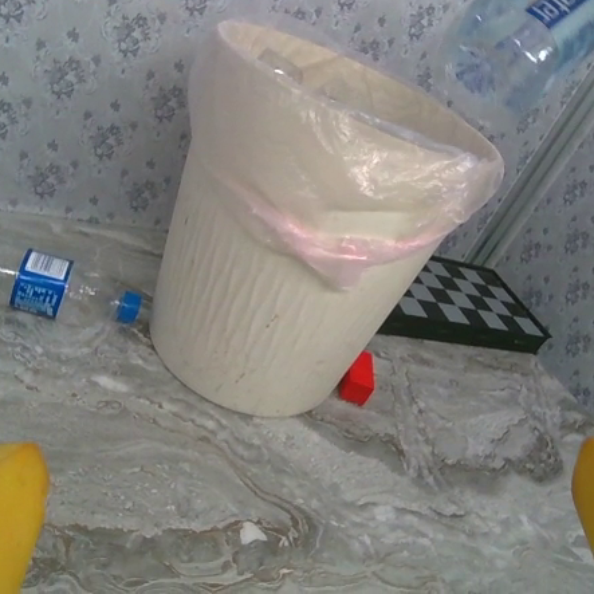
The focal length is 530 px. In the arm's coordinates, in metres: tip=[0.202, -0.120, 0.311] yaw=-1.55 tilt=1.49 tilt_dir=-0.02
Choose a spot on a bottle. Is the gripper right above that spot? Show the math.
Bottle: at (539, 20)
Where the gripper would land: below the image
Offset right in the image ~ 0.082 m
Offset up in the image ~ 0.216 m
Image right, in the arm's axes = (cos(yaw), sin(yaw)) = (cos(-1.55), sin(-1.55)) = (0.021, -1.000)
Image up, in the arm's axes = (-sin(yaw), cos(yaw)) = (1.000, 0.021)
Move = offset right * image right + offset up * image up = 0.082 * (0.021, -1.000) + 0.216 * (1.000, 0.021) = (0.218, -0.077) m
Target = tip + move = (0.202, -0.120) + (0.218, -0.077) = (0.420, -0.197) m
Length of the move = sqrt(0.218**2 + (-0.077)**2) = 0.231 m
Lined up (within 0.02 m)? 0.231 >= 0.02, so no
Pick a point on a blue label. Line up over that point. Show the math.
Blue label: at (44, 272)
Where the gripper would land: below the image
Offset right in the image ~ -0.152 m
Offset up in the image ~ 0.343 m
Image right, in the arm's axes = (cos(yaw), sin(yaw)) = (cos(-1.55), sin(-1.55)) = (0.021, -1.000)
Image up, in the arm's axes = (-sin(yaw), cos(yaw)) = (1.000, 0.021)
Move = offset right * image right + offset up * image up = -0.152 * (0.021, -1.000) + 0.343 * (1.000, 0.021) = (0.340, 0.159) m
Target = tip + move = (0.202, -0.120) + (0.340, 0.159) = (0.542, 0.039) m
Length of the move = sqrt(0.340**2 + 0.159**2) = 0.375 m
Lined up before moving (within 0.02 m)? 0.375 >= 0.02, so no
